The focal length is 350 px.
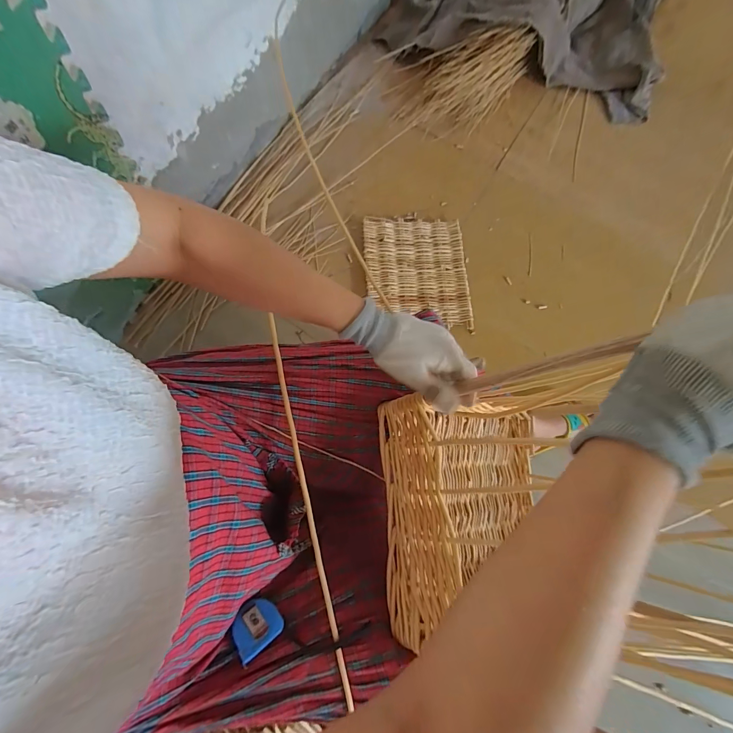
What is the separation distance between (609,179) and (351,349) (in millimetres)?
1045

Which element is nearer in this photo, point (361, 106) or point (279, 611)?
point (279, 611)

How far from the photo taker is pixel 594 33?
1.136 m

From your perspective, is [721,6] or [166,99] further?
[721,6]

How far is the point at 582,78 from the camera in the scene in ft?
3.632

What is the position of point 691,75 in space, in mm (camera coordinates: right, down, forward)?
(1102, -989, 1183)

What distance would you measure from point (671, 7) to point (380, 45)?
98.3 centimetres

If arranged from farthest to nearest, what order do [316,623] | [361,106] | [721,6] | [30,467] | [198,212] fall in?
[721,6], [361,106], [316,623], [198,212], [30,467]

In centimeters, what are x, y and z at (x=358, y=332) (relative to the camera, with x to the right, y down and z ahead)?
(-0.8, -3.7, 37.2)

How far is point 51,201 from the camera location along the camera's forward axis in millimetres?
220

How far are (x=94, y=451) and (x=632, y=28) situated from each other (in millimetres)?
1725

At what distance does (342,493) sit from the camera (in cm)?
61.3

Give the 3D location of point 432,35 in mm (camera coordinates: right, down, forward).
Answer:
(194, -980, 1031)

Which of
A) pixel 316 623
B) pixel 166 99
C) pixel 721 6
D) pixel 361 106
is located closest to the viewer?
pixel 316 623

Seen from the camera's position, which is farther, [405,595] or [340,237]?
[340,237]

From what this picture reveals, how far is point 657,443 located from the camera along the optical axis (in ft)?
0.600

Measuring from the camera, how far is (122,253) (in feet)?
0.894

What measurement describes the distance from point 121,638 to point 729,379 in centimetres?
35.2

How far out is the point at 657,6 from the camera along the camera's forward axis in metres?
1.122

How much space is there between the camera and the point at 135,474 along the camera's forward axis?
227 millimetres

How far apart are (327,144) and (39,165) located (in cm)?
98.4

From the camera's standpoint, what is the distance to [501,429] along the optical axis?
2.066 ft

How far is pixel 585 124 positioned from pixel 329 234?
0.894 m
